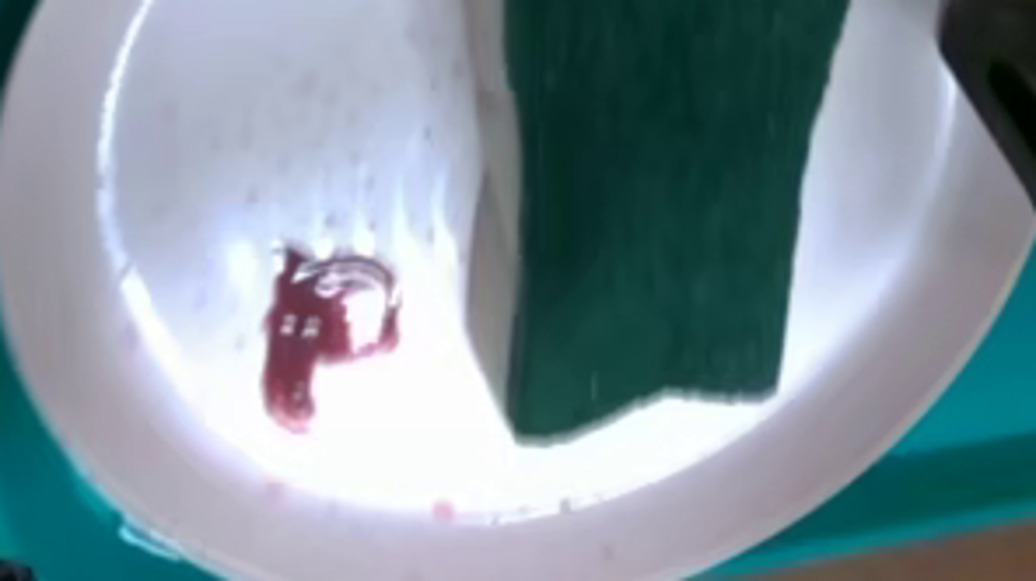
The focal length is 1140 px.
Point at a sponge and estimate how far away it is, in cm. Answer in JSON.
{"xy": [680, 5], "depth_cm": 16.7}
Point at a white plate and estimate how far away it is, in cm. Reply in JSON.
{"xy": [236, 110], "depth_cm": 18.8}
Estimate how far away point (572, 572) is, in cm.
25.4
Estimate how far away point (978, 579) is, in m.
0.33
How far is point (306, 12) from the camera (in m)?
0.18
